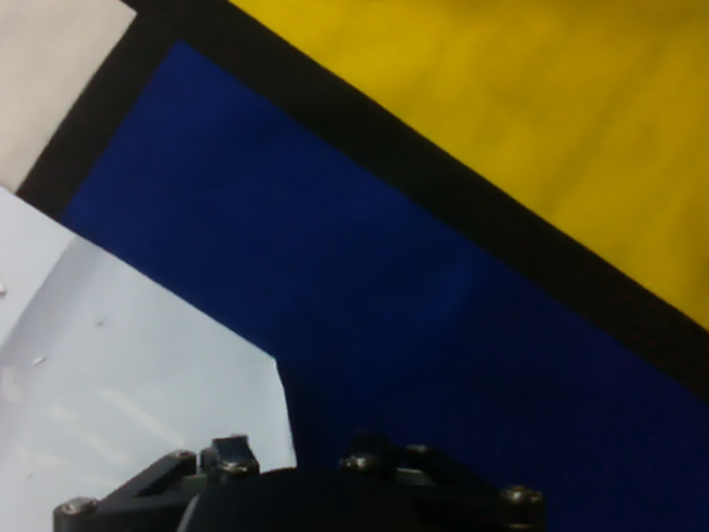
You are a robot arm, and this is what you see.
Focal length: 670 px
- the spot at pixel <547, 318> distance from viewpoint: 30 cm
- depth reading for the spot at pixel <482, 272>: 30 cm
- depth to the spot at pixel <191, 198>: 29 cm
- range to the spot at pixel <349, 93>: 29 cm
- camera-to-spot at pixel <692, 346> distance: 31 cm
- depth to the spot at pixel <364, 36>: 29 cm
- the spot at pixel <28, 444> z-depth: 28 cm
